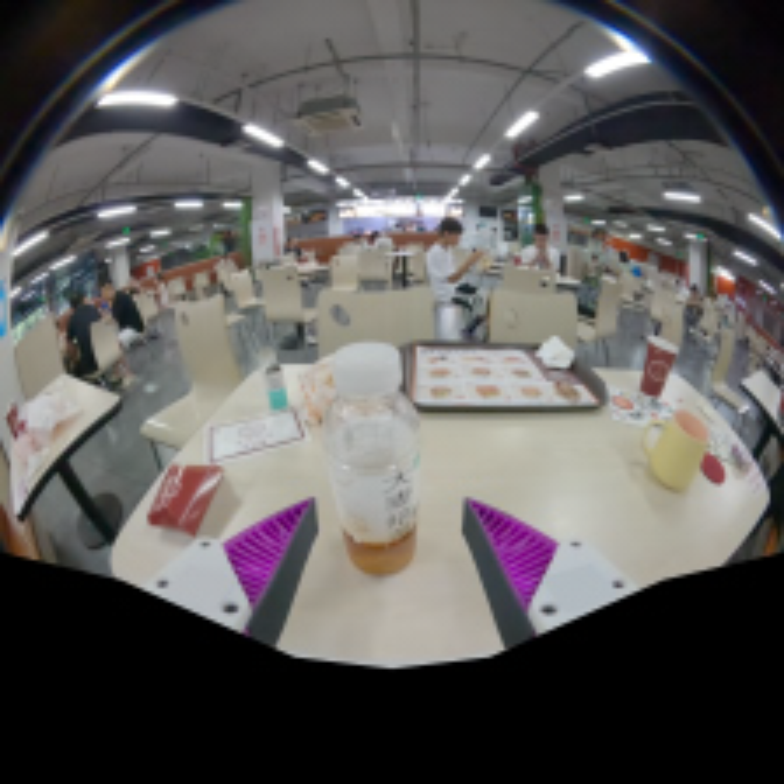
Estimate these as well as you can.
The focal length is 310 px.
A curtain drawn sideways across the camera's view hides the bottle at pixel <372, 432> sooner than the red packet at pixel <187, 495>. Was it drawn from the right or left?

right

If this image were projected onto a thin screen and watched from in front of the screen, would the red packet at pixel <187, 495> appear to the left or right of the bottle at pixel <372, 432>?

left

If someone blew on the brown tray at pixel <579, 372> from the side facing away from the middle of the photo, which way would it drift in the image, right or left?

left

